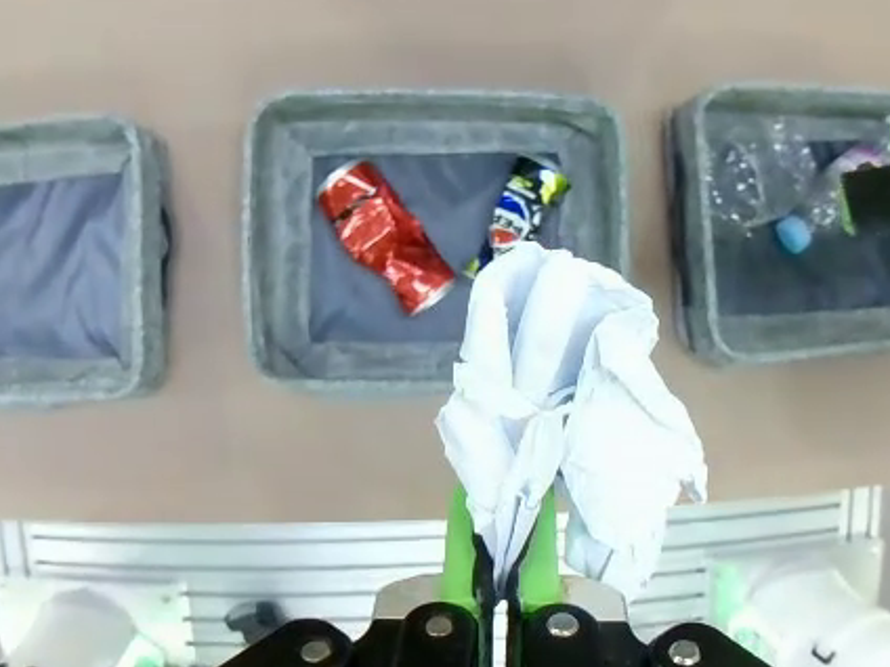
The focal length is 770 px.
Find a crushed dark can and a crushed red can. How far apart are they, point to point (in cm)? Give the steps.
Crushed dark can: at (540, 185), depth ≈ 58.5 cm
Crushed red can: at (380, 233), depth ≈ 58.4 cm
Difference across the image ≈ 12.9 cm
Depth difference = 58.5 - 58.4 = 0.1 cm
Total distance = sqrt(difference across the image^2 + depth difference^2) = sqrt(12.9^2 + 0.1^2) = 12.9 cm
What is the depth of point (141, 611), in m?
0.758
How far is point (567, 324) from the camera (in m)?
0.139
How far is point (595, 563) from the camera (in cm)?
14.9
